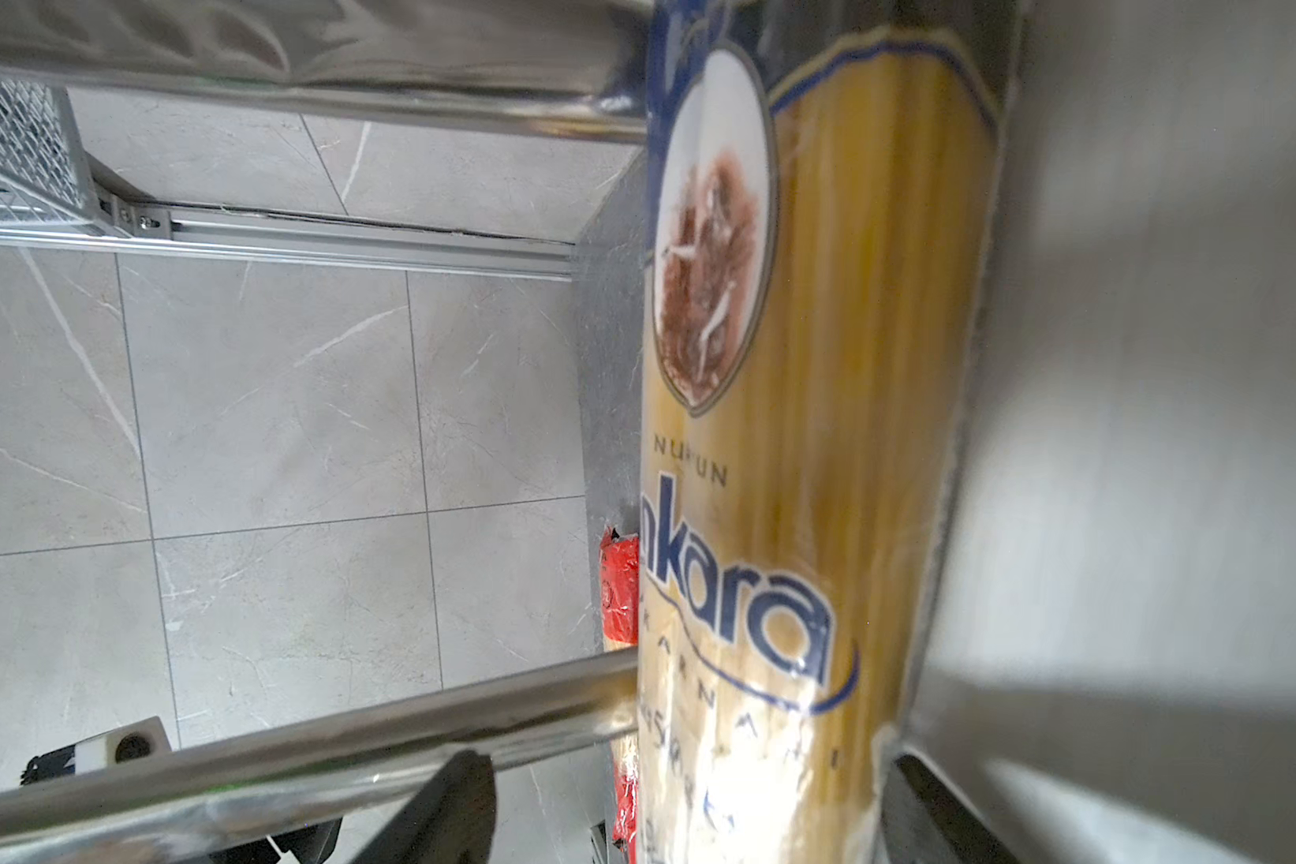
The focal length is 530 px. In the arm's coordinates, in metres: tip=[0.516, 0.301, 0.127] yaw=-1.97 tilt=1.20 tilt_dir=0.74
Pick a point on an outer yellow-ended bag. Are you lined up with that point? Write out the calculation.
Outer yellow-ended bag: at (827, 110)
Going straight down, the gripper lands at: (758, 754)
Error right in the picture ~ 0.024 m
Error up in the picture ~ 0.097 m
Picture right, in the arm's axes = (cos(yaw), sin(yaw)) = (cos(-1.97), sin(-1.97)) = (-0.389, -0.921)
Picture up, in the arm's axes = (-sin(yaw), cos(yaw)) = (0.921, -0.389)
Move = error right * picture right + error up * picture up = 0.024 * (-0.389, -0.921) + 0.097 * (0.921, -0.389) = (0.080, -0.060) m
Target = tip + move = (0.516, 0.301) + (0.080, -0.060) = (0.596, 0.241) m
Distance to move = sqrt(0.080**2 + (-0.060)**2) = 0.100 m
Lined up (within 0.02 m)? 0.100 >= 0.02, so no
